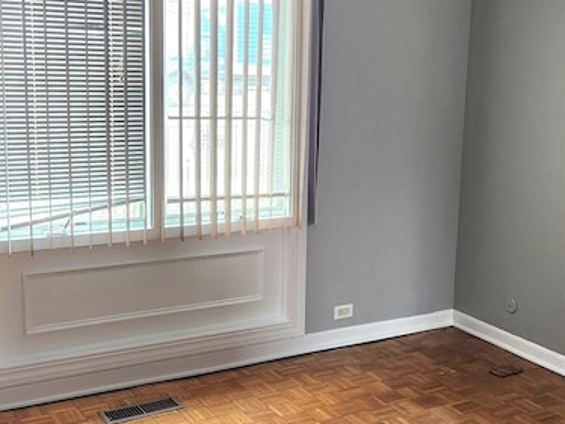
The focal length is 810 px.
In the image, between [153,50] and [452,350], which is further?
[452,350]

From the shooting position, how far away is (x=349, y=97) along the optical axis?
4166 mm

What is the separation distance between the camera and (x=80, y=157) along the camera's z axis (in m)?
3.52

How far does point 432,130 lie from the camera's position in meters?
4.47

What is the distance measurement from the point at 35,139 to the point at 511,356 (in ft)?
8.58

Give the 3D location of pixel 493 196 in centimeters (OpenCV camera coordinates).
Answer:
(116, -8, 440)

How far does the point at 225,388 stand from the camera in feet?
12.6

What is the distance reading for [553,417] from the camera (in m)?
3.56

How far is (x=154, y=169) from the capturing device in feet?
12.1

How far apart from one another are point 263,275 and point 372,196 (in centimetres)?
74

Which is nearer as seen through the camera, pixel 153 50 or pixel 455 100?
pixel 153 50

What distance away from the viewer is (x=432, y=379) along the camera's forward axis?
13.0ft

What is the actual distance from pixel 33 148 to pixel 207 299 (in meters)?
1.12

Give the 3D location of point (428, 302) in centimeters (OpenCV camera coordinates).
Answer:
(84, 52, 466)

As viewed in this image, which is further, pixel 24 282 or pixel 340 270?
pixel 340 270

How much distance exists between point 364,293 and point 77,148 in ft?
5.78

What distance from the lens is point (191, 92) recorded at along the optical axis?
3.69m

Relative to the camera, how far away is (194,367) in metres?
4.01

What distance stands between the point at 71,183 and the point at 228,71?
0.86m

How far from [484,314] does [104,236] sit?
2.17 m

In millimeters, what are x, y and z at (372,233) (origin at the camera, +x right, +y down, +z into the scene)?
(490, 115, 4406)
